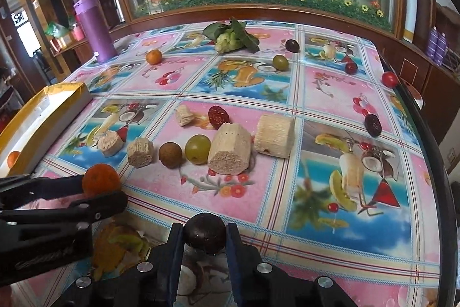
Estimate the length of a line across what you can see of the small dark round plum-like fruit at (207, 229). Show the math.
Actual span ≈ 2.3 cm
Endpoints: (198, 250), (214, 214)
Span in pixels = √((214 − 198)² + (250 − 214)²) = 39 px
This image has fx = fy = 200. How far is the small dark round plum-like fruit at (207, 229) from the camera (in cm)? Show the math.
Distance = focal length × actual span / span in pixels = 200 × 2.3 / 39 = 11.8 cm
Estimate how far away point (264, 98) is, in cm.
22.0
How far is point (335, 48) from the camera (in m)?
0.278
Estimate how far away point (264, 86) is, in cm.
23.6
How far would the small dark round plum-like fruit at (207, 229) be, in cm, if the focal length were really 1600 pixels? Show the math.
Distance = focal length × actual span / span in pixels = 1600 × 2.3 / 39 = 94.4 cm
